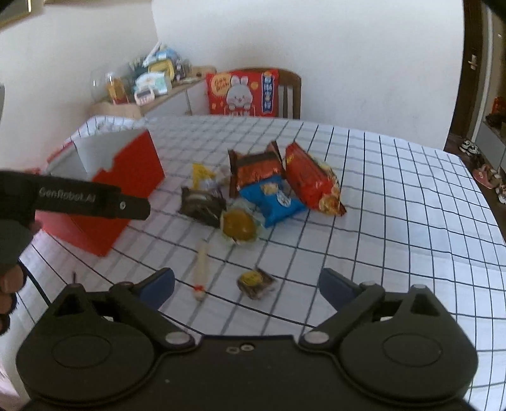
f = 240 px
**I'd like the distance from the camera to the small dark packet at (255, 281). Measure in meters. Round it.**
Close to 0.23 m.

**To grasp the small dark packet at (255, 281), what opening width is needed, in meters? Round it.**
Just about 0.03 m.

